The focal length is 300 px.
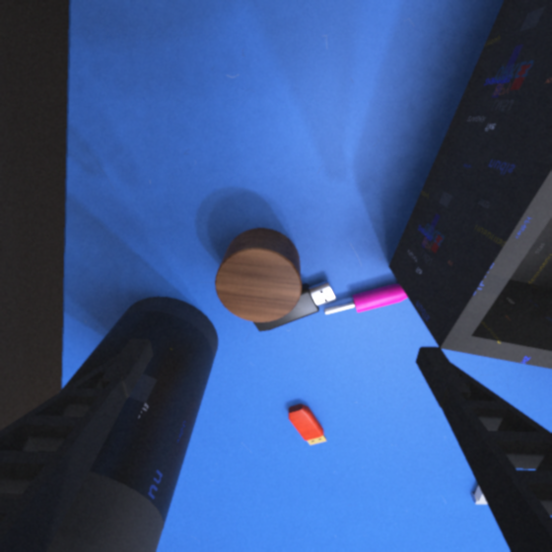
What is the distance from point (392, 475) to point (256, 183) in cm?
27.6

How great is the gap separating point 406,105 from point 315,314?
11.5 cm

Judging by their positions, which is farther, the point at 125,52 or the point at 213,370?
the point at 213,370

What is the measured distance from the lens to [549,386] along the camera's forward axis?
0.668 feet

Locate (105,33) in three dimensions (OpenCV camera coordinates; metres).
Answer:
(-0.068, -0.097, 0.119)

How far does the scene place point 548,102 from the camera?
8.2 cm

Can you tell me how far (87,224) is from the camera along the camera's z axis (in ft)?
0.524

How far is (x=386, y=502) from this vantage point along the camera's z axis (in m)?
0.287

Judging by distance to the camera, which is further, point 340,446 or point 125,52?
point 340,446

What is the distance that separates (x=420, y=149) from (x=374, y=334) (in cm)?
10.8

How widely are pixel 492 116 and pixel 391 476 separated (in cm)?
28.5

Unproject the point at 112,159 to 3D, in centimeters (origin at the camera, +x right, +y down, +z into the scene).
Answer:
(-7.8, -5.6, 14.3)

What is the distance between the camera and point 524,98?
9.1 cm

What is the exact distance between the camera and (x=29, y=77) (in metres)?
0.507

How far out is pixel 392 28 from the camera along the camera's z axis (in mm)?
115

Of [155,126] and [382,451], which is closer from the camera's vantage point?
[155,126]

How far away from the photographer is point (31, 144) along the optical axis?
559 mm
